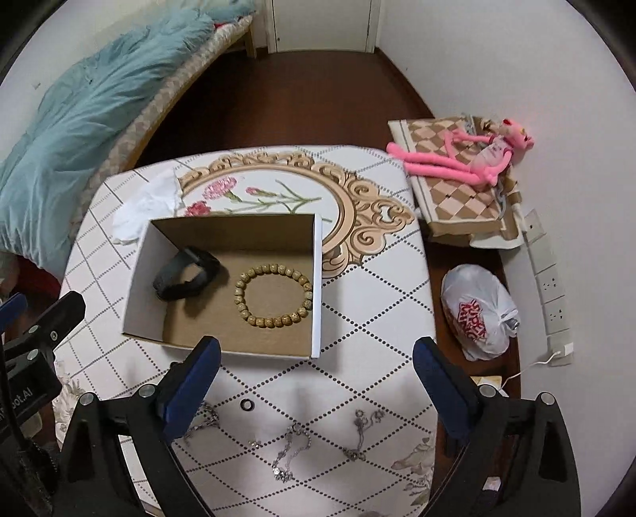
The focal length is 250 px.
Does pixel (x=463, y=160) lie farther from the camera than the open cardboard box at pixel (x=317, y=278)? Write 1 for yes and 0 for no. 1
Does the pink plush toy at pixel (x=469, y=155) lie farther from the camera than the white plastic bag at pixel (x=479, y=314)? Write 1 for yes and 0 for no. 1
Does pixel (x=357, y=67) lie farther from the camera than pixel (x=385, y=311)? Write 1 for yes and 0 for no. 1
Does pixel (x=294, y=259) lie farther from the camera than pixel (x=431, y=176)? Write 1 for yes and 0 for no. 0
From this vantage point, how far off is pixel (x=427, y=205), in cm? 57.8 cm.
